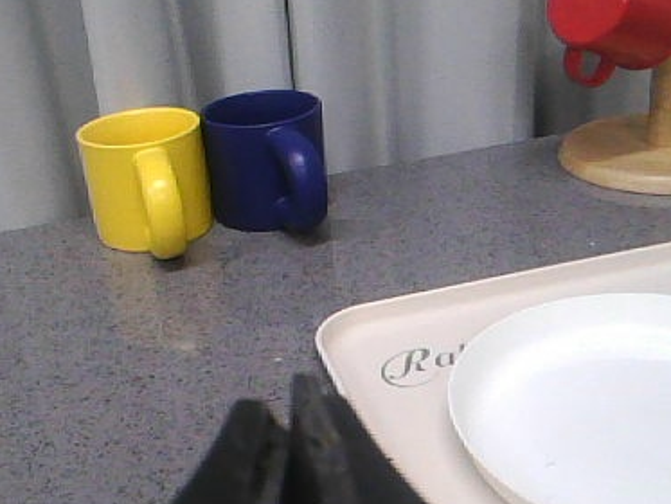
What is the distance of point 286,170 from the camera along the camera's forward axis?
1.931 feet

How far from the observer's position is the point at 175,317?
0.536m

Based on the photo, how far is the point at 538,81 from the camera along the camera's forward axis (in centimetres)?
75.1

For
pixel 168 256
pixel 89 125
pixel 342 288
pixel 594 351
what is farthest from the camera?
pixel 89 125

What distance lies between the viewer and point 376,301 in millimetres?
535

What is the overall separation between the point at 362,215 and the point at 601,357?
0.238m

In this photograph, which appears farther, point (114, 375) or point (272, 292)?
point (272, 292)

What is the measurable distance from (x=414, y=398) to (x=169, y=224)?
0.217 metres

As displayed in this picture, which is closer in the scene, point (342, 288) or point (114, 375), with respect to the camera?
point (114, 375)

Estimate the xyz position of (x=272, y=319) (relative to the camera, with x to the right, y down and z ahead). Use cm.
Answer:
(-3.8, 4.0, 52.4)

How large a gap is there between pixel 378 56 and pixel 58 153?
26.3 centimetres

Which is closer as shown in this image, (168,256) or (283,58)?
(168,256)

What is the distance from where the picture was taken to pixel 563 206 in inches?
24.87

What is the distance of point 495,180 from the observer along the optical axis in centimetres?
68.7

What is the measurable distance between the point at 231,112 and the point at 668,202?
1.046 feet

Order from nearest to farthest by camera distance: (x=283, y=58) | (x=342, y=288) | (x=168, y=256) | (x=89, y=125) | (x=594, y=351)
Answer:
(x=594, y=351) → (x=342, y=288) → (x=168, y=256) → (x=89, y=125) → (x=283, y=58)

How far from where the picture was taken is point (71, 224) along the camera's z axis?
2.241 ft

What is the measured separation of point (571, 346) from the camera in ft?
1.525

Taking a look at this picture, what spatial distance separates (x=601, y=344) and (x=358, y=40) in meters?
0.333

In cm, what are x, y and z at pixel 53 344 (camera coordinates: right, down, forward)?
(-16.9, 5.5, 51.9)

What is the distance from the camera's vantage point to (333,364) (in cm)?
47.0

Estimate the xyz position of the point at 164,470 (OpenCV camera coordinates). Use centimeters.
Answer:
(-7.9, 10.2, 40.6)

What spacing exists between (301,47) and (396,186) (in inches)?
5.10
